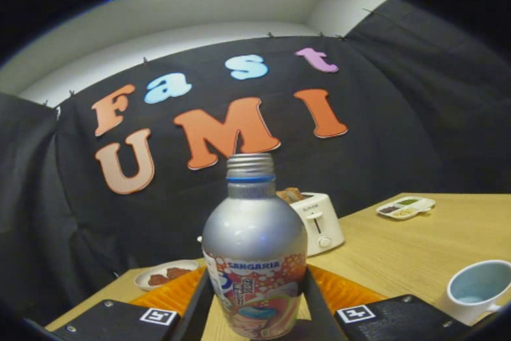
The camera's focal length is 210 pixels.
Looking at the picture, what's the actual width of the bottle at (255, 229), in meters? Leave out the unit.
0.057
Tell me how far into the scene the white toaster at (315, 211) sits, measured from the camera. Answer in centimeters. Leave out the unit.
45.4
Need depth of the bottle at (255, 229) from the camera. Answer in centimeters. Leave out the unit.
10.4
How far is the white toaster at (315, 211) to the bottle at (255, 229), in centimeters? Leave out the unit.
38.0
